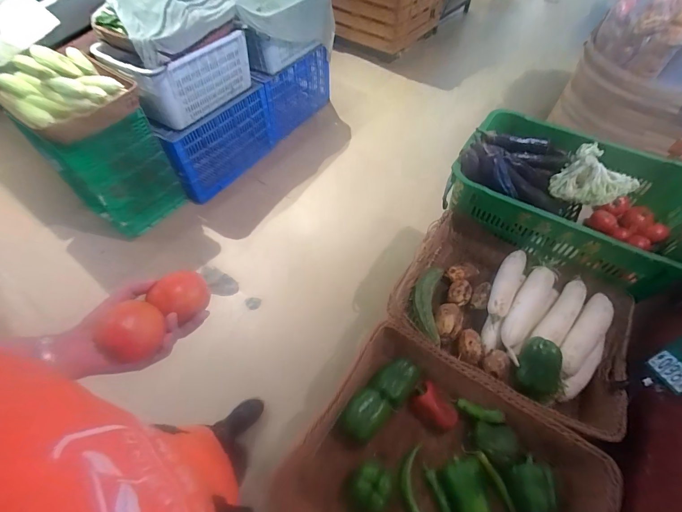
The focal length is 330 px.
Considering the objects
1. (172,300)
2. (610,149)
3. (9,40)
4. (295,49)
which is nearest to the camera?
(172,300)

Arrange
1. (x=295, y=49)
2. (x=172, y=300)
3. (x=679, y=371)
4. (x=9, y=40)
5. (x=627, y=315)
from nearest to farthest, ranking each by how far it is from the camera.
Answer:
(x=172, y=300) < (x=679, y=371) < (x=627, y=315) < (x=9, y=40) < (x=295, y=49)

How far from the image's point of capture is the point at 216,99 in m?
1.589

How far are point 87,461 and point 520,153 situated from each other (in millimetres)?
1087

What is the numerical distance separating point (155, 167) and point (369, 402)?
151.6cm

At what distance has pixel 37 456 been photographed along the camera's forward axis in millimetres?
179

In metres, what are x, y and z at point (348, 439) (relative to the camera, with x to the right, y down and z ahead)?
(0.016, 0.375, 0.674)

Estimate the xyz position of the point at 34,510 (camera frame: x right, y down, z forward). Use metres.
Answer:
(-0.142, 0.118, 0.152)

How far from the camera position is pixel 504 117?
0.955 meters

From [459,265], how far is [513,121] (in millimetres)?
468

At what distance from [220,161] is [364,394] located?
1600mm

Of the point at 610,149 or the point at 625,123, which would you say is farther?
the point at 625,123

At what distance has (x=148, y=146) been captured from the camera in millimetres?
1515

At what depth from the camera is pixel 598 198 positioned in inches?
31.56

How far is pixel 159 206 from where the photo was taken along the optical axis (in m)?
1.690

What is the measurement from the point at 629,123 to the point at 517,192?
91.3cm

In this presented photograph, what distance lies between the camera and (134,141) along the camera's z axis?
148.3 cm

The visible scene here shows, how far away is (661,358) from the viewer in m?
0.622

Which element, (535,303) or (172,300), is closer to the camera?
(172,300)

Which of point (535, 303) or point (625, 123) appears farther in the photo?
point (625, 123)

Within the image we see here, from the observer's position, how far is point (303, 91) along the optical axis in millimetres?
2236

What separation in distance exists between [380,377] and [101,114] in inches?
52.02

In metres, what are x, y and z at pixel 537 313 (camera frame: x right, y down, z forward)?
(0.454, 0.133, 0.759)
